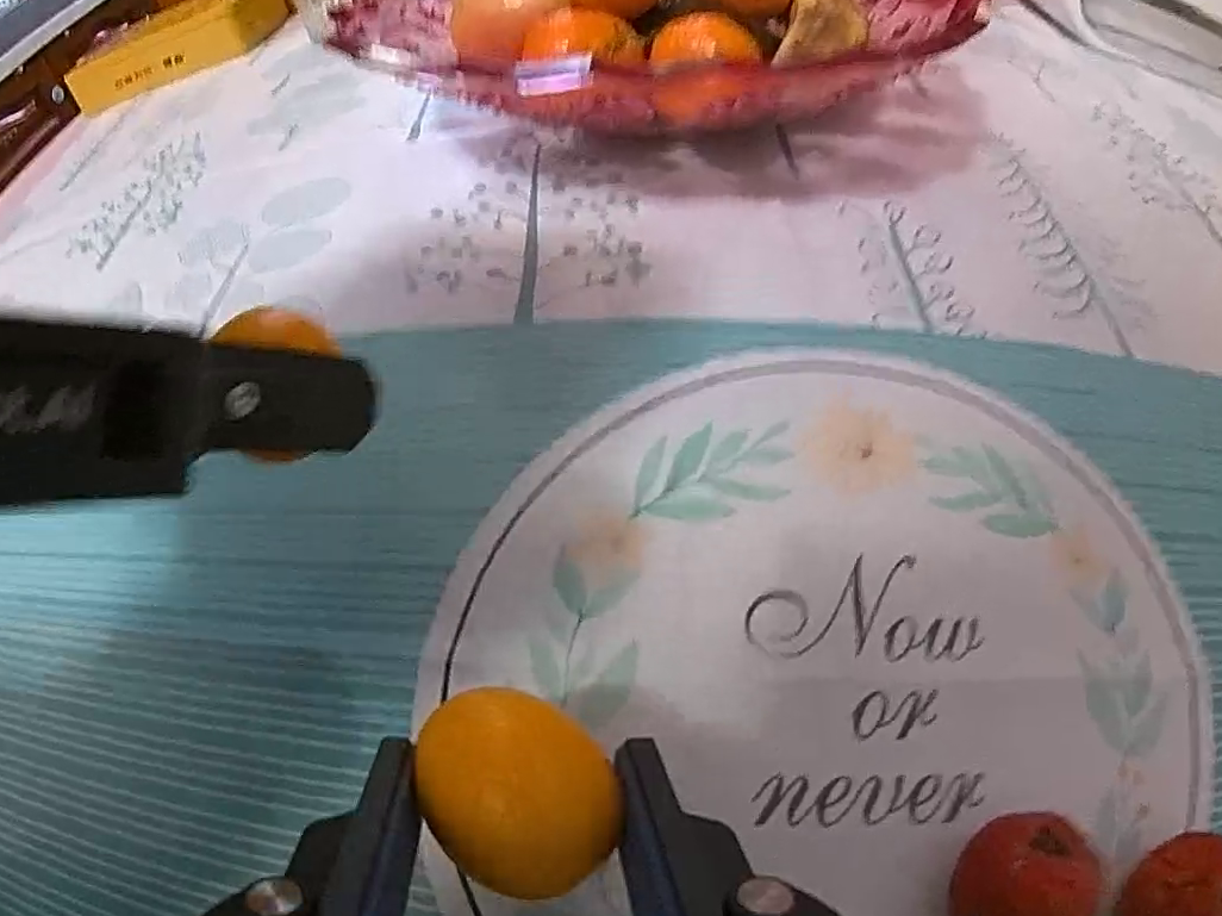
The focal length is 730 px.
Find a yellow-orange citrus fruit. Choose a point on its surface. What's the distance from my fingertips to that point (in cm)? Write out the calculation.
Where the fingertips would meet: at (521, 769), depth ≈ 12.9 cm
Yellow-orange citrus fruit: at (516, 789), depth ≈ 10.6 cm
Forward = object depth − fingertip depth = 10.6 − 12.9 = -2.3 cm
Right of the fingertips ≈ -0.1 cm
Down from the fingertips ≈ -0.4 cm
Distance = √(forward² + right² + down²) = √((-2.3)² + (-0.1)² + (-0.4)²) = 2.3 cm
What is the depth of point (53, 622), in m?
0.200
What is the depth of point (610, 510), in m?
0.181
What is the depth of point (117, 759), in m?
0.174
